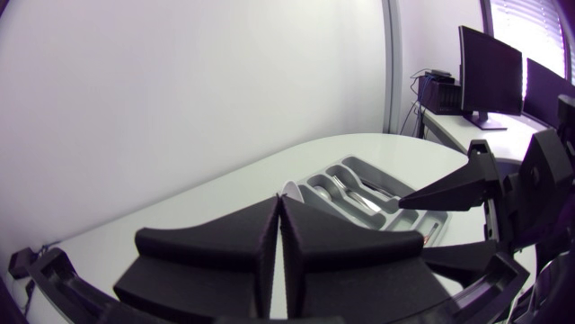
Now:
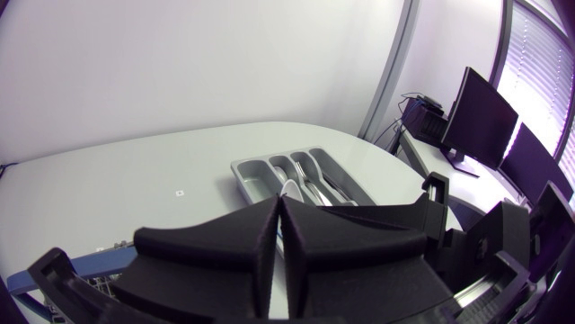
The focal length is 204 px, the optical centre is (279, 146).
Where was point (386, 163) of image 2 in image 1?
[417, 148]
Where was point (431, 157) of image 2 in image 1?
[457, 126]
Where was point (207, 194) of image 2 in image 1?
hidden
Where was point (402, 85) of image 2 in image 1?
[408, 67]
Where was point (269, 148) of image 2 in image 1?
[304, 171]
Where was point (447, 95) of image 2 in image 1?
[452, 61]
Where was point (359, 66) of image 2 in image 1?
[362, 64]
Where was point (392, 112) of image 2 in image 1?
[407, 97]
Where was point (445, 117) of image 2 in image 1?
[457, 83]
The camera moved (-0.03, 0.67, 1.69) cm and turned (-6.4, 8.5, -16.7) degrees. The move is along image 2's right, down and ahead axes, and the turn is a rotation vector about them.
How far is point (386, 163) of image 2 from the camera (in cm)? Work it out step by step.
Match in image 1: (417, 148)
Lens distortion: too large to triangulate
Depth by eye ≈ 72.2 cm
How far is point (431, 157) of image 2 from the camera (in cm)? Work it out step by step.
Match in image 1: (457, 126)
Lens distortion: too large to triangulate
Depth by eye ≈ 89.9 cm
